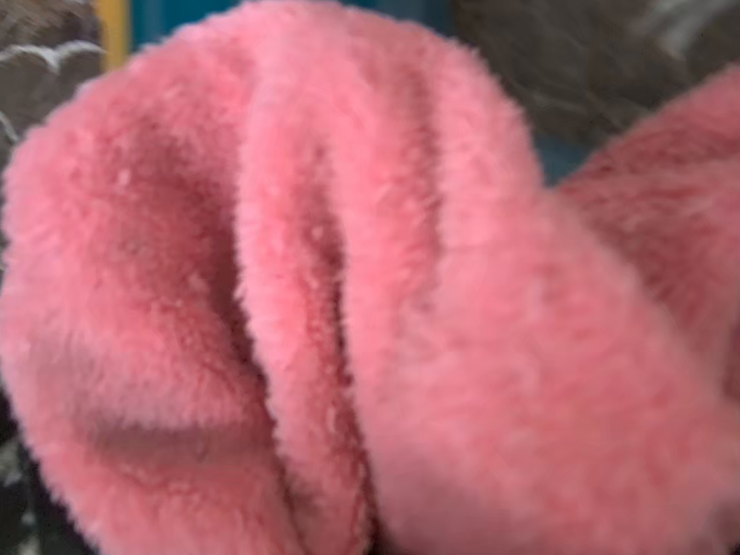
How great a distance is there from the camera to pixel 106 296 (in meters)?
0.064

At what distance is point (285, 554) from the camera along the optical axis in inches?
2.64

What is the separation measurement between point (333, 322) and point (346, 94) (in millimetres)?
31

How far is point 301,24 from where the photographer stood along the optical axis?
69 millimetres

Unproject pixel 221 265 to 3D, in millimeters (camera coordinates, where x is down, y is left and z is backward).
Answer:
(-2, 24, -72)

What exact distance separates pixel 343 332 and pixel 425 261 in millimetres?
16

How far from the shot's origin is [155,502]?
0.066 m

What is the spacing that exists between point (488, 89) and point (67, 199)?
65 mm

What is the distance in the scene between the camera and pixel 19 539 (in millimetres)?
99

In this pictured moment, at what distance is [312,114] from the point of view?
0.068 m

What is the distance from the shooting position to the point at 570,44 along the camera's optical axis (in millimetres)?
140

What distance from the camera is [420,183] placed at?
0.226 feet

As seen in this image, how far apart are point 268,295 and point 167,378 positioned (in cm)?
1.9

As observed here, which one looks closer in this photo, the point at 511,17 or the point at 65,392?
the point at 65,392

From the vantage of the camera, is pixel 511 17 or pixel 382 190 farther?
pixel 511 17

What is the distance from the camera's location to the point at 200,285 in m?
0.070

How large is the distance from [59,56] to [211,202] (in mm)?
222

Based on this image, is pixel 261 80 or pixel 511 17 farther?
pixel 511 17

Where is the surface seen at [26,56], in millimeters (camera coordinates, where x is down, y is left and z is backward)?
(-113, 189, -229)

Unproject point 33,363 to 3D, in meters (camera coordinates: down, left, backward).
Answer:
(0.012, 0.051, -0.066)

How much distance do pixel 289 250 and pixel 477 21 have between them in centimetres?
11.6
